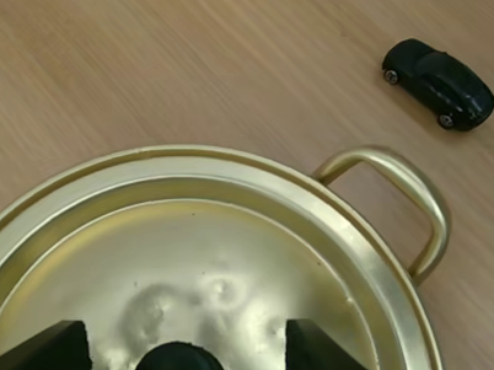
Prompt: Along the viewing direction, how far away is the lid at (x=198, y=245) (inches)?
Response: It's 7 in away.

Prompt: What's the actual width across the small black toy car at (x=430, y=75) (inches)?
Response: That'd be about 1 in.

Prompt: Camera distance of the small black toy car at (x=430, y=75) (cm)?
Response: I'd estimate 27 cm.

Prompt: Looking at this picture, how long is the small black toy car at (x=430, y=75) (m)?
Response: My estimate is 0.07 m.

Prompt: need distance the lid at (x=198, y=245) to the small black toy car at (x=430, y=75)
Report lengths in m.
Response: About 0.18 m.

